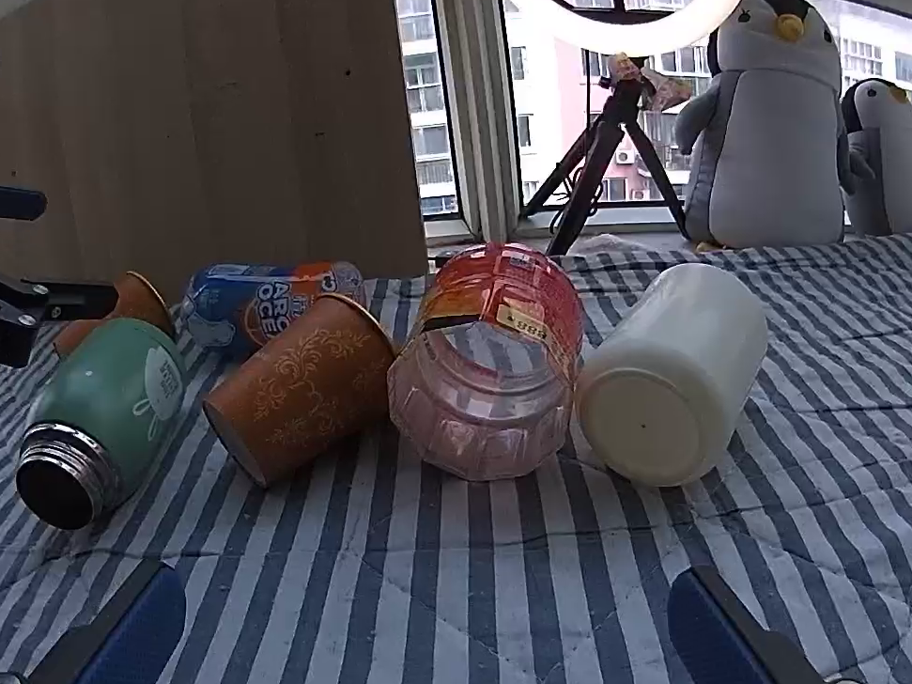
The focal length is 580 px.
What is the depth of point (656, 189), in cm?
56.9
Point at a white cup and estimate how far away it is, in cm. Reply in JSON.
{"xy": [663, 394], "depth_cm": 21.4}
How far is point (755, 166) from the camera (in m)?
0.465
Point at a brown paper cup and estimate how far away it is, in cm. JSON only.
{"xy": [314, 385], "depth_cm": 26.4}
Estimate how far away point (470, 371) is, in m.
0.236
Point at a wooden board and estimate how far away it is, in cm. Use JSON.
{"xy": [204, 101], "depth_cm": 48.4}
